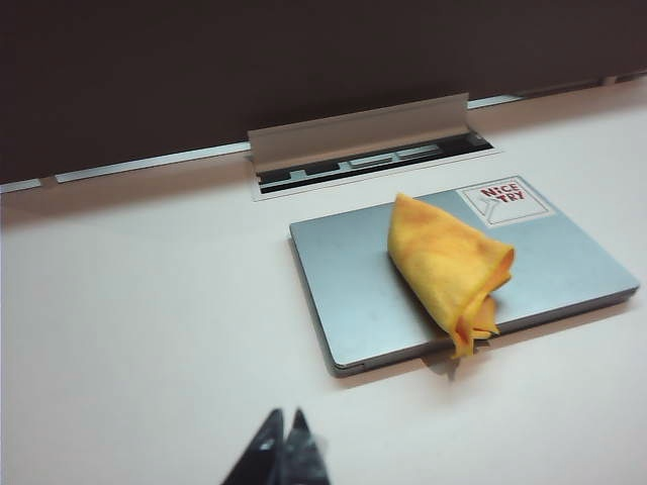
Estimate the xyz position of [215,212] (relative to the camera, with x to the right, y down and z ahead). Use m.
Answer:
(-0.162, -0.043, 0.640)

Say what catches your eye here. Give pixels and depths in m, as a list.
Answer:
- laptop [359, 293]: 0.476 m
- white sticker [502, 198]: 0.588 m
- yellow rag [450, 265]: 0.425 m

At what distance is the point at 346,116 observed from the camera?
727mm

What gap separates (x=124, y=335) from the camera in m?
0.481

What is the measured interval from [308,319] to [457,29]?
52.2 cm

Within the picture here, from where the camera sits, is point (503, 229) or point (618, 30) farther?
point (618, 30)

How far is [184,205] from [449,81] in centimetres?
47.5

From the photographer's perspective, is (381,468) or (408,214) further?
(408,214)

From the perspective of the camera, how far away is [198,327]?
0.482 metres

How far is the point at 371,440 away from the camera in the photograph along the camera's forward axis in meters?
0.379

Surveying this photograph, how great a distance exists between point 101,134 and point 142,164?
0.074 meters

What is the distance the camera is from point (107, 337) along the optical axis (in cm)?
48.0

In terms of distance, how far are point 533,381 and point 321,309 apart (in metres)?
0.203

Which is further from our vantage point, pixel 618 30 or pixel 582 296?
pixel 618 30

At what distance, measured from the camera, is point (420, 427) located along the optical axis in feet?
1.259

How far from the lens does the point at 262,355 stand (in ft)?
1.476

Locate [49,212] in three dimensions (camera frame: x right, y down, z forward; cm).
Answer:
(-40.8, -4.5, 66.6)

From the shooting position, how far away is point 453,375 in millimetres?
419
